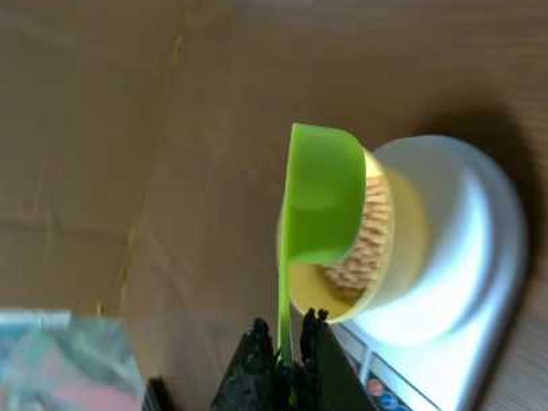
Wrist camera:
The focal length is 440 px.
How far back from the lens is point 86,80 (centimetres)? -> The camera is 86.9 centimetres from point 86,80.
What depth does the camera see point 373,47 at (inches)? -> 15.9 inches.
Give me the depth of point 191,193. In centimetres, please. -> 73.7 centimetres.
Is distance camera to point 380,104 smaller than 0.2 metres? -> no
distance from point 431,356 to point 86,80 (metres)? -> Just about 0.833 metres.
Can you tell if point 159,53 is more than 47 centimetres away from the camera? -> yes
